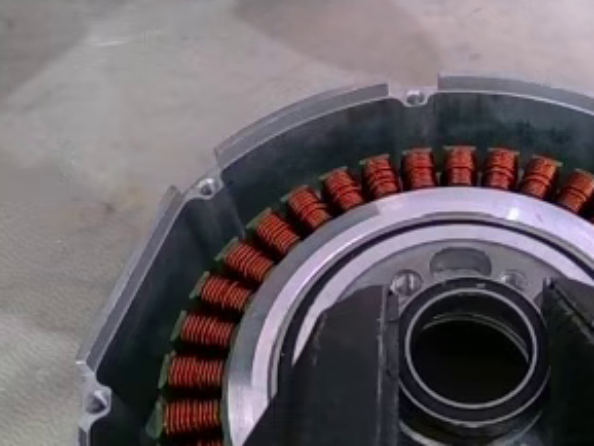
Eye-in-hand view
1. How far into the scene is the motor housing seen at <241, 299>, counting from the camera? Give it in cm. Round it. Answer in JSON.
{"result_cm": 12}
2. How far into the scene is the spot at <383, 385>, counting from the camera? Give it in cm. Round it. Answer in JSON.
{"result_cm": 7}
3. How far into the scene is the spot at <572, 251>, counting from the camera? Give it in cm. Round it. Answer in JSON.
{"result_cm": 11}
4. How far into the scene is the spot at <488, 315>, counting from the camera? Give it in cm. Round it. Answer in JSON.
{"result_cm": 10}
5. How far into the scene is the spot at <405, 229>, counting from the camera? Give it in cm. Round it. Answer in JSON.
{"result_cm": 12}
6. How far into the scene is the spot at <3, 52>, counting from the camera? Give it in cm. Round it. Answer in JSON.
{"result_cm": 18}
